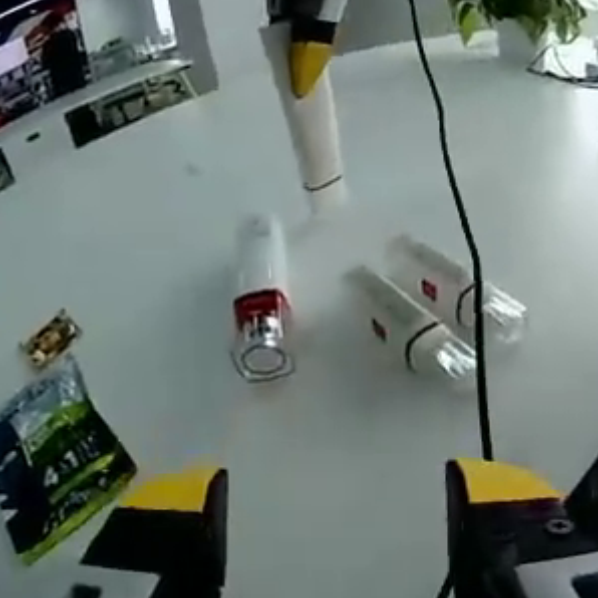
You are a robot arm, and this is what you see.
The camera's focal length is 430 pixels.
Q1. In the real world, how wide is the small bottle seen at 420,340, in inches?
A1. 1.2 inches

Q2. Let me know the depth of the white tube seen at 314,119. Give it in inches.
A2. 13.4 inches

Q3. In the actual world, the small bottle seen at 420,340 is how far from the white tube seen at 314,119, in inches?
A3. 8.0 inches

